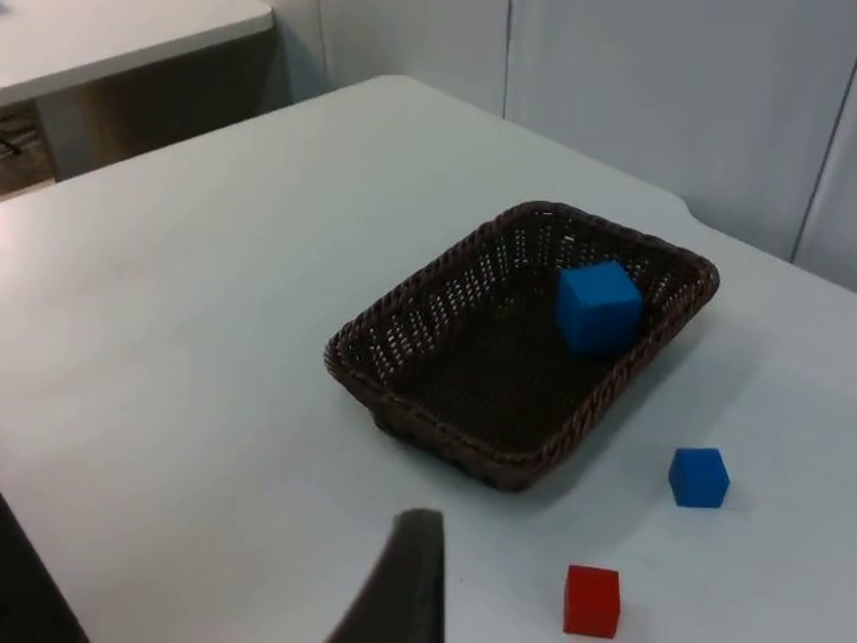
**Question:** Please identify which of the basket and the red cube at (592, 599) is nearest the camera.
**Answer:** the red cube

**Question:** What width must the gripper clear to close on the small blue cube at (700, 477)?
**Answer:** 1.6 inches

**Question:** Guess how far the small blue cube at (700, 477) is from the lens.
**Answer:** 21.4 inches

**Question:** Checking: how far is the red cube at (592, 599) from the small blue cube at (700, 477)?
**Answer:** 4.9 inches

